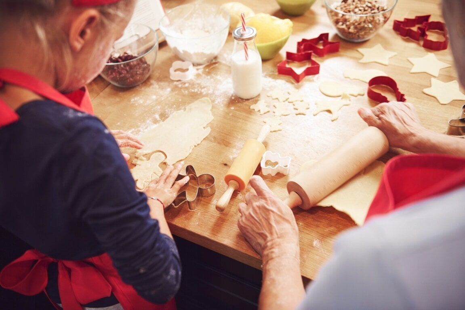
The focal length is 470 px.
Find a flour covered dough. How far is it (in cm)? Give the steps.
Position in the image: (172, 140)
Edges: (133, 176), (211, 102)
Size in the image = √((211 - 133)² + (176 - 102)²) = 108 px
Actual size ≈ 23.3 cm
Depth = focal length × actual size / size in the image = 470 × 23.3 / 108 = 101.4 cm
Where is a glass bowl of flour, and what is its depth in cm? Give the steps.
Position in the image: (196, 31)
Edges: (160, 30), (228, 31)
Size in the image = √((228 - 160)² + (31 - 30)²) = 68 px
Actual size ≈ 17.8 cm
Depth = focal length × actual size / size in the image = 470 × 17.8 / 68 = 123.0 cm
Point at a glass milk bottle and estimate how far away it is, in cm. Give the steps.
Position in the image: (246, 64)
Edges: (246, 27), (248, 98)
Size in the image = √((248 - 246)² + (98 - 27)²) = 71 px
Actual size ≈ 15.9 cm
Depth = focal length × actual size / size in the image = 470 × 15.9 / 71 = 105.3 cm
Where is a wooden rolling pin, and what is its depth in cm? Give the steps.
Position in the image: (336, 168)
Edges: (286, 203), (383, 134)
Size in the image = √((383 - 286)² + (203 - 134)²) = 119 px
Actual size ≈ 22.5 cm
Depth = focal length × actual size / size in the image = 470 × 22.5 / 119 = 88.9 cm
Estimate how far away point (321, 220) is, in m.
0.866
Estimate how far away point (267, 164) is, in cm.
95.8
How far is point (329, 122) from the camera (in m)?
1.017
